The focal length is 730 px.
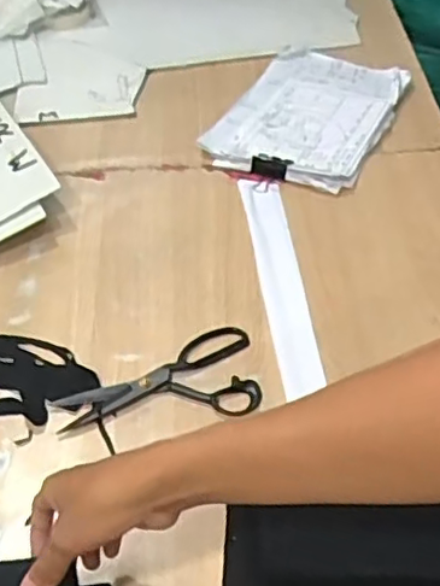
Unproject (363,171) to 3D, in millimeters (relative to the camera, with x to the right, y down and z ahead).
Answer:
(187, -158, 999)

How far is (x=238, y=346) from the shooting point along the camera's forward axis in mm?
808

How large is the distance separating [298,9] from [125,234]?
66.0 centimetres

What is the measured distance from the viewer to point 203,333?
31.99 inches

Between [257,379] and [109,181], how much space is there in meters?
0.396

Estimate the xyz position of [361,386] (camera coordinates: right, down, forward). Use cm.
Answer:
(8.0, 5.4, 42.3)

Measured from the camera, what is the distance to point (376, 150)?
103.9 cm

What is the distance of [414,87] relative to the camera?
1135 mm

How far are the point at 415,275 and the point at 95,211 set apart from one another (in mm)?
416

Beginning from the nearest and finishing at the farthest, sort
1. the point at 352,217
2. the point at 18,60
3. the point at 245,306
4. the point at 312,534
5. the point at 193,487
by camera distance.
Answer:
1. the point at 193,487
2. the point at 312,534
3. the point at 245,306
4. the point at 352,217
5. the point at 18,60

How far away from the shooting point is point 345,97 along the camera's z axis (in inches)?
43.89

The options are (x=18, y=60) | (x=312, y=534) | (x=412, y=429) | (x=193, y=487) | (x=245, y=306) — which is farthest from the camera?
(x=18, y=60)

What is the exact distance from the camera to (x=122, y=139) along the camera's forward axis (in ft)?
3.505

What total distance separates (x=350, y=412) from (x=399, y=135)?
0.723 metres

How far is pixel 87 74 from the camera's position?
1.222 meters

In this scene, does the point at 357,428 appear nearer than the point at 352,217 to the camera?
Yes

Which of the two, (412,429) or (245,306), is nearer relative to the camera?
(412,429)

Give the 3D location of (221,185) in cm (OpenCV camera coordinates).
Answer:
(0.0, -14.4, 100.2)

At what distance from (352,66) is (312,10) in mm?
256

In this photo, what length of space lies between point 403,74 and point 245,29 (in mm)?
345

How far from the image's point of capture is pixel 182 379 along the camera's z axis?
2.523 ft

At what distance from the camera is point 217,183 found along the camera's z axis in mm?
1006

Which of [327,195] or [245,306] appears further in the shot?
[327,195]
